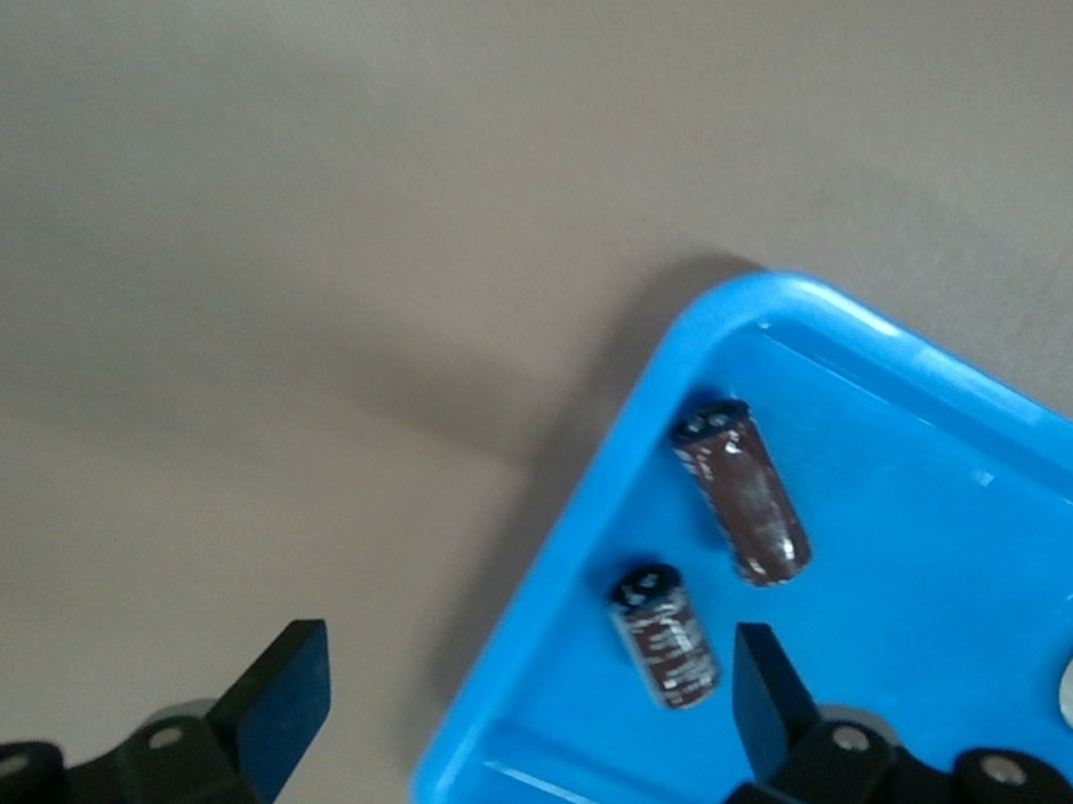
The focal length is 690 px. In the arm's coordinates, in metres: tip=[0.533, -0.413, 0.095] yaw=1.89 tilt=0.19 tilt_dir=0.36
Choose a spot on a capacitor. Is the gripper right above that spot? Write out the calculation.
Capacitor: pixel (667, 636)
Spot straight below the gripper: (544, 493)
Offset right in the image ~ 0.043 m
Offset up in the image ~ -0.044 m
Image right, in the arm's axes = (cos(yaw), sin(yaw)) = (cos(1.89), sin(1.89)) = (-0.314, 0.949)
Image up, in the arm's axes = (-sin(yaw), cos(yaw)) = (-0.949, -0.314)
Move = offset right * image right + offset up * image up = 0.043 * (-0.314, 0.949) + (-0.044) * (-0.949, -0.314) = (0.028, 0.055) m
Goal = tip + move = (0.533, -0.413) + (0.028, 0.055) = (0.561, -0.358) m
Distance to move = sqrt(0.028**2 + 0.055**2) = 0.062 m
Lined up (within 0.02 m)? 0.062 >= 0.02, so no
